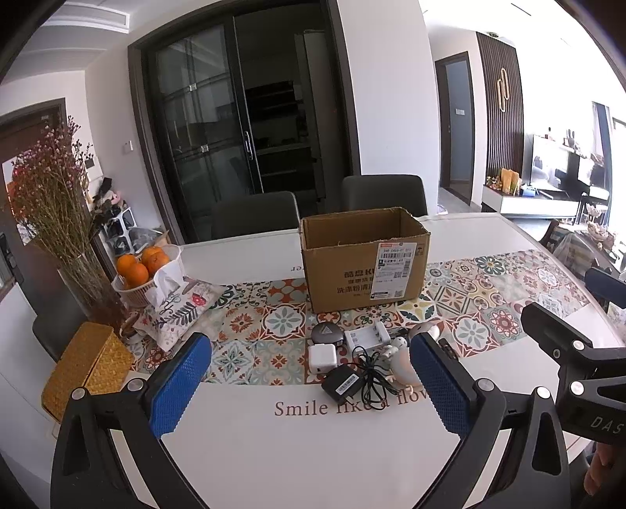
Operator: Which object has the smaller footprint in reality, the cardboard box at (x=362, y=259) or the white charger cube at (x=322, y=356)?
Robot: the white charger cube
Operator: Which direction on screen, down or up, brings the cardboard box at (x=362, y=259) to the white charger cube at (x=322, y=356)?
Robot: down
